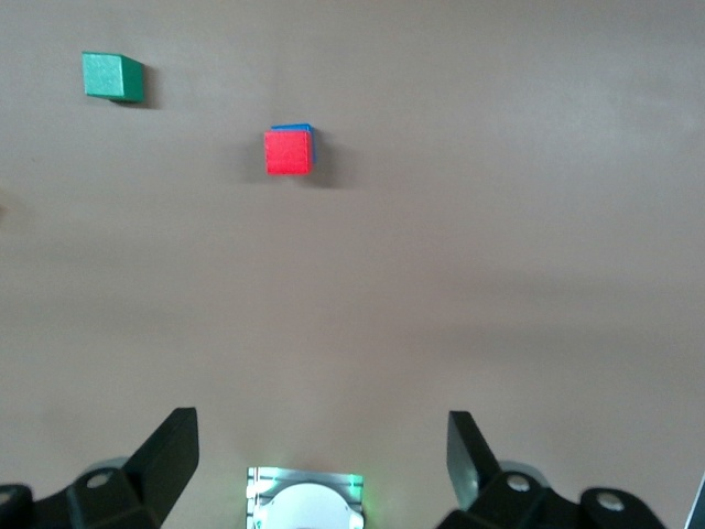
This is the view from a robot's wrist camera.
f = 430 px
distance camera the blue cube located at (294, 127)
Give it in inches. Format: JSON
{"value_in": 21.1}
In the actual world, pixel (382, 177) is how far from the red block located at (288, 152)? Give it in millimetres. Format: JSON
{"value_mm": 152}
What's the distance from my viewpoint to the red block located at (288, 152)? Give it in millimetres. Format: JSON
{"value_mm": 500}
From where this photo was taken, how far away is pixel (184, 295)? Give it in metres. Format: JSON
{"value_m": 0.639}
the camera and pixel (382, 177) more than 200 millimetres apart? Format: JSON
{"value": true}
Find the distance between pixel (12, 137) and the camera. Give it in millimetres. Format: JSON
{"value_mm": 581}
